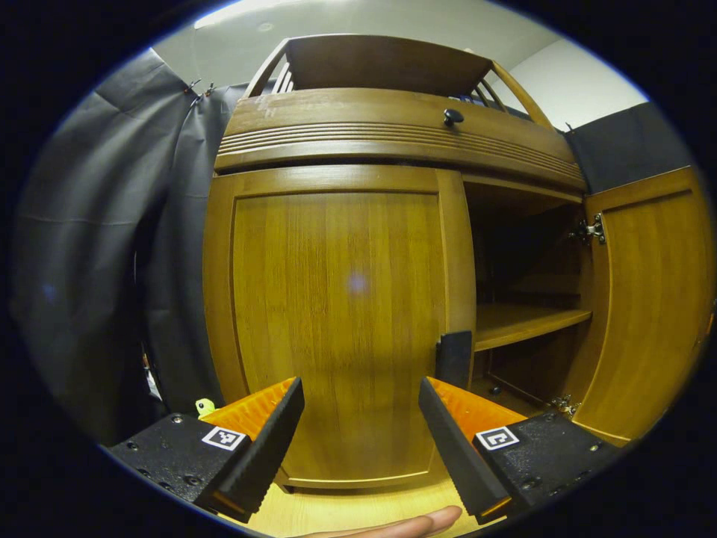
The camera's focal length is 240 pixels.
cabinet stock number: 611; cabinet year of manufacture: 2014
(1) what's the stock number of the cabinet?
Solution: 611
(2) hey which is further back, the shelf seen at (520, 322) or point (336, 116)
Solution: Farther: the shelf seen at (520, 322)
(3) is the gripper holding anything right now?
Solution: no, its jaws are open and empty
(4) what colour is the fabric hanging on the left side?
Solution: black
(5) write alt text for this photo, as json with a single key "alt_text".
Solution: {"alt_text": "fisheye view of a wooden cabinet with its right door open, seen between two open gripper jaws"}
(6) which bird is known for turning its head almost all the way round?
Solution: the owl
